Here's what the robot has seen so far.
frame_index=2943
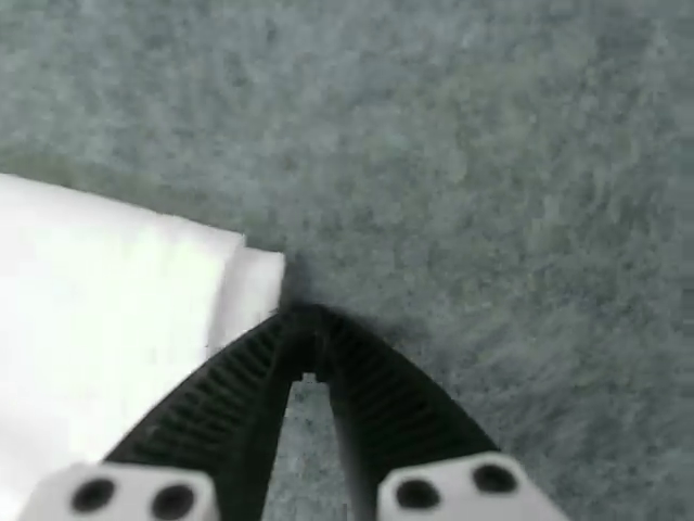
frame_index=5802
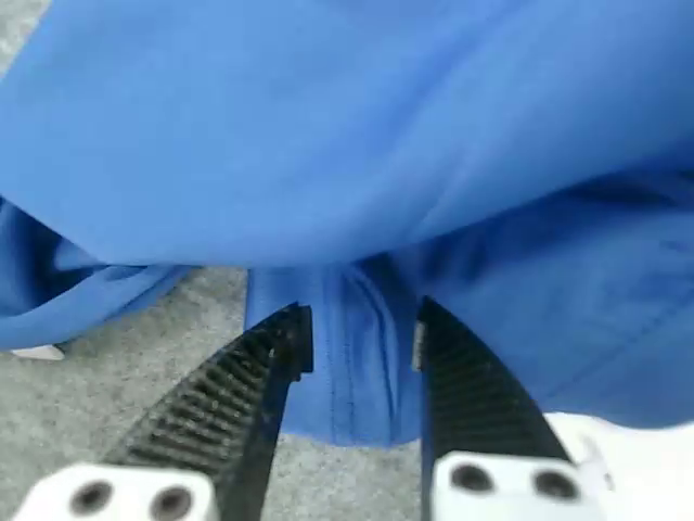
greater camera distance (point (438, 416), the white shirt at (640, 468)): white shirt at (640, 468)
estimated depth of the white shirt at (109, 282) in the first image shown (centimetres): 11
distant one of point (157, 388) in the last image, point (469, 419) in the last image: point (157, 388) in the last image
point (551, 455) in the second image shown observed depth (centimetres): 8
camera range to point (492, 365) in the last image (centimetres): 10
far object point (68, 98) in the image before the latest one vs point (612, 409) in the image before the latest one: point (612, 409) in the image before the latest one
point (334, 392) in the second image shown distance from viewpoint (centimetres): 15
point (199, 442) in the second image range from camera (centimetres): 8
